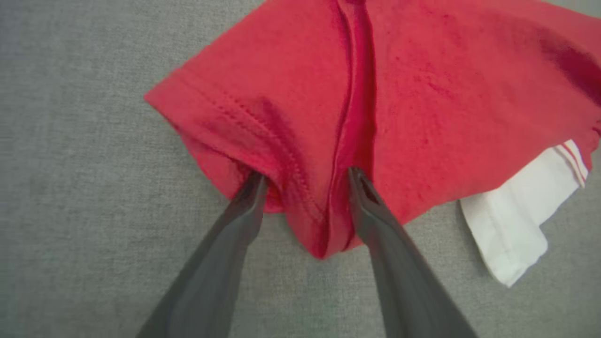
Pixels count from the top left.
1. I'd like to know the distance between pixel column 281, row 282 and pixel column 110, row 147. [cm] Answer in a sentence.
The distance from pixel column 281, row 282 to pixel column 110, row 147 is 10.0 cm.
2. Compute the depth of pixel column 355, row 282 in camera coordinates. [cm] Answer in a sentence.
Along the camera's viewing axis, pixel column 355, row 282 is 11.4 cm out.
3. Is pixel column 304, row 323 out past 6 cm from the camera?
Yes.
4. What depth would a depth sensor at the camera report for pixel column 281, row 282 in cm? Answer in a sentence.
From where the picture was taken, pixel column 281, row 282 is about 10.6 cm away.
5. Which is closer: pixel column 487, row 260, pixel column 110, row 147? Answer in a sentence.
Checking pixel column 487, row 260 against pixel column 110, row 147, the one with less depth is pixel column 110, row 147.
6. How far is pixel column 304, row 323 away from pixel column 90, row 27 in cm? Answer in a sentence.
The vector from pixel column 304, row 323 to pixel column 90, row 27 has a length of 18.5 cm.
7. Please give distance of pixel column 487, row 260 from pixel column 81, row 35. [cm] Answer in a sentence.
The real-world distance between pixel column 487, row 260 and pixel column 81, row 35 is approximately 25.2 cm.
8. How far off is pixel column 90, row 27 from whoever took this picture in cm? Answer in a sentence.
From where the picture was taken, pixel column 90, row 27 is about 11.3 cm away.
